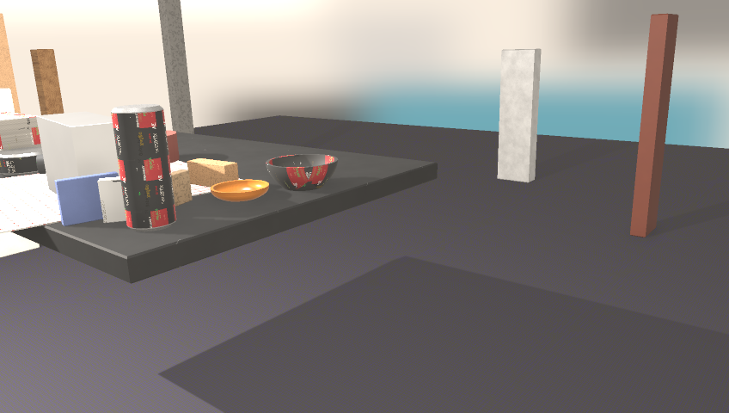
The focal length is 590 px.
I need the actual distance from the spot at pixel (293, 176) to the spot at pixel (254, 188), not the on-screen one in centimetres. 6.4 centimeters
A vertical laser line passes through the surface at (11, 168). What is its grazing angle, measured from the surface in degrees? 0°
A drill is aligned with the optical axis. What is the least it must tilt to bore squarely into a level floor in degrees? 75°
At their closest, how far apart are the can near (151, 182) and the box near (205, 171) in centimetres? 13.9 centimeters
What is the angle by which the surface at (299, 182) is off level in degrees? 53°
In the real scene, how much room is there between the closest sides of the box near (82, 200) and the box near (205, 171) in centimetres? 14.5 centimeters
